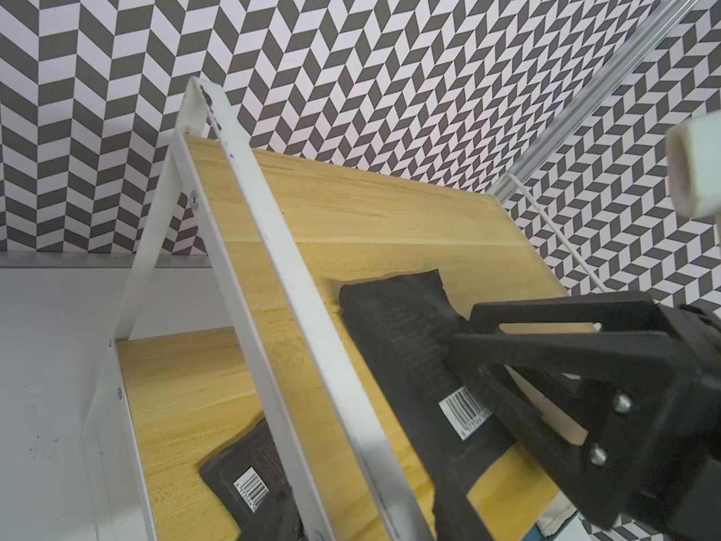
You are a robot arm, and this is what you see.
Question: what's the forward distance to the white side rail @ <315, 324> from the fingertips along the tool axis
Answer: Approx. 4 cm.

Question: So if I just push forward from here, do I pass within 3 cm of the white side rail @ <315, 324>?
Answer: Yes.

